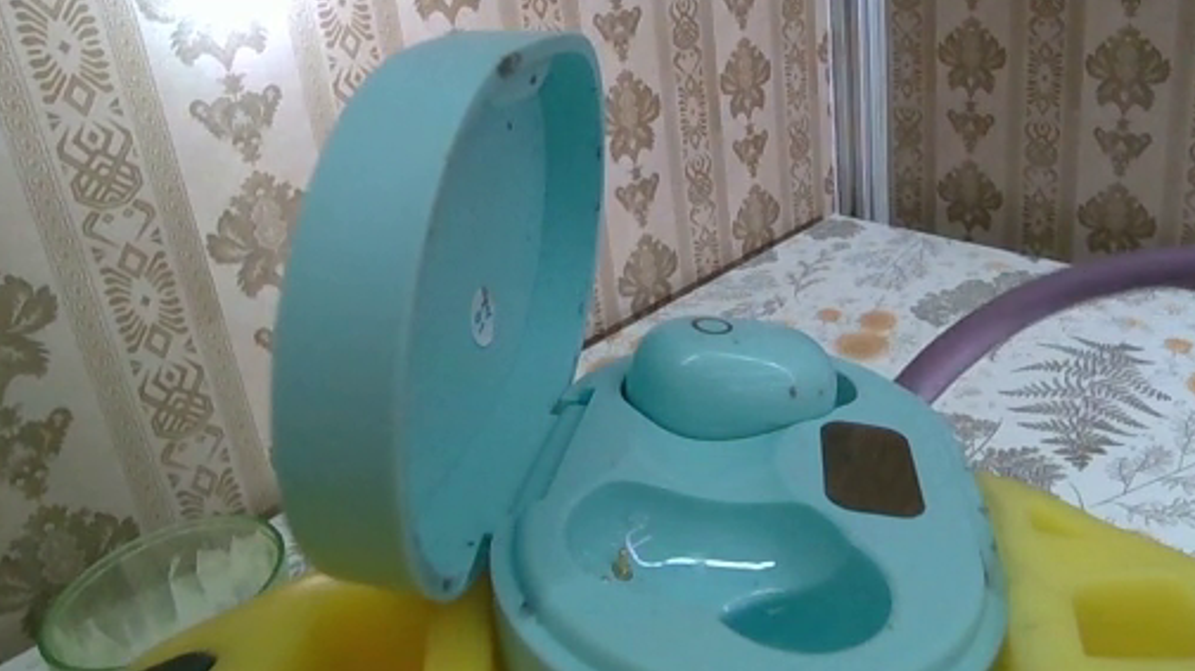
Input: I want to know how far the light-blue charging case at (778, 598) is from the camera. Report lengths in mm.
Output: roughly 69mm
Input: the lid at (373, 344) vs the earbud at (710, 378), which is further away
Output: the earbud
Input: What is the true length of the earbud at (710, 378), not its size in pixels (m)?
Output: roughly 0.020m
